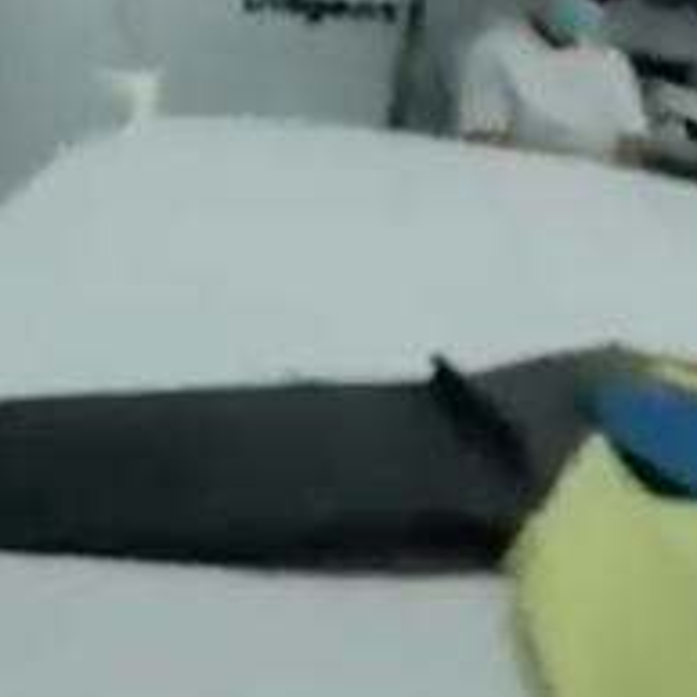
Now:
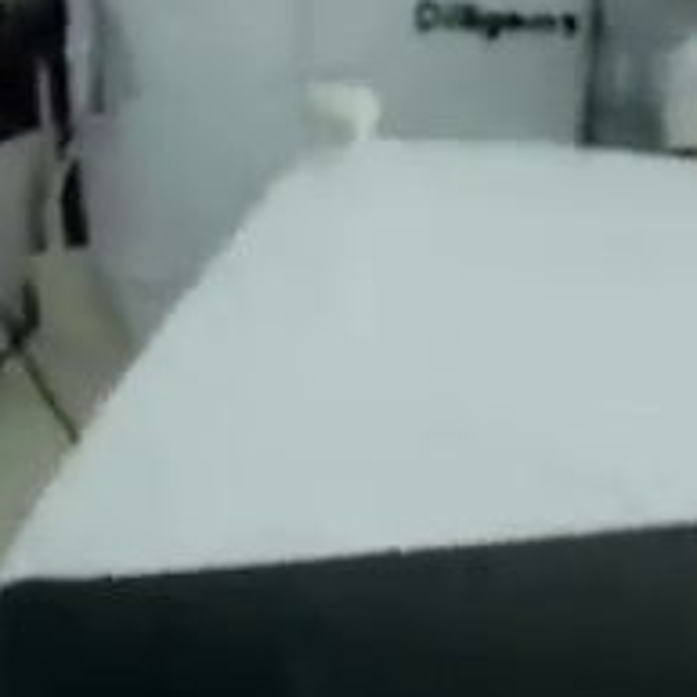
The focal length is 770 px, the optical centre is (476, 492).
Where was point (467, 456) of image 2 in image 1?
[162, 338]
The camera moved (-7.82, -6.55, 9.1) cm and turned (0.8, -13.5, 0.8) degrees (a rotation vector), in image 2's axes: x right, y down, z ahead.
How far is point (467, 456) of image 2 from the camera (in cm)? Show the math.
In image 1: (162, 338)
Lens distortion: too large to triangulate
Estimated depth ≈ 35.9 cm
